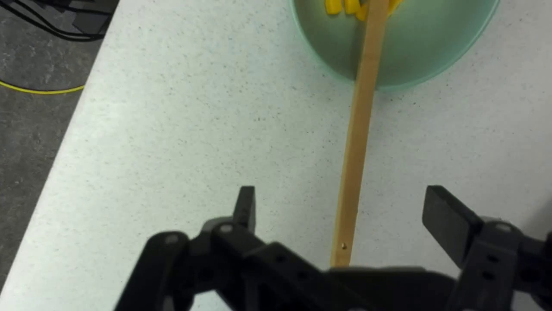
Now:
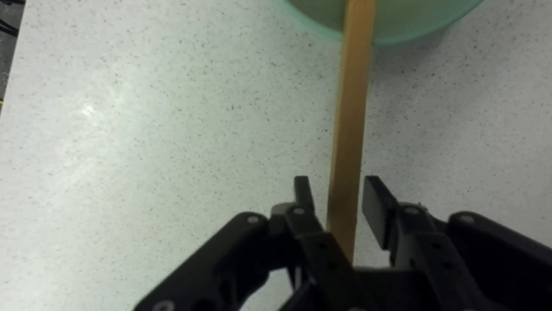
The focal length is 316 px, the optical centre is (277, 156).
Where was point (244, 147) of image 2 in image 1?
[265, 150]
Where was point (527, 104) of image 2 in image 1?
[482, 130]
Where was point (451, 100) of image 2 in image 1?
[426, 124]
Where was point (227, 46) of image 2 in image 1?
[259, 72]
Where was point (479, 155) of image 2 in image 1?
[445, 167]
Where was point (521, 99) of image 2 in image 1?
[479, 126]
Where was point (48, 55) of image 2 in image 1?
[120, 69]
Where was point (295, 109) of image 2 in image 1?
[307, 123]
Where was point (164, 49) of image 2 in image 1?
[211, 71]
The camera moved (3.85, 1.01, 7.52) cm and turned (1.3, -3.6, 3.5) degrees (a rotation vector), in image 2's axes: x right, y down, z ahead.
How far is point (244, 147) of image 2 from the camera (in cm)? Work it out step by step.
Same point in image 1: (265, 150)
Lens distortion: small
With the camera's turn undone = (265, 150) rotated by (-1.3, 3.6, -3.5) degrees = (285, 157)
Shift in x = 285 - 244 = 41 px
Pixels from centre = 285 - 277 = 8 px
Depth = (focal length * move right - pixels from centre * move ahead) / shift = (316 * 3.85 - 8 * 7.52) / 41 = (1216.6 - 60.16) / 41 = 1156.44 / 41 = 28.2 cm
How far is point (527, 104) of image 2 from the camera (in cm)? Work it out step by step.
Same point in image 1: (482, 130)
Lens distortion: small
With the camera's turn undone = (482, 130) rotated by (-1.3, 3.6, -3.5) degrees = (509, 123)
Shift in y = 123 - 104 = 19 px
Pixels from centre = 123 - 156 = -33 px
Depth = (focal length * move down - pixels from centre * move ahead) / shift = (316 * 1.01 - (-33) * 7.52) / 19 = (319.16 - (-248.16)) / 19 = 567.32 / 19 = 29.9 cm
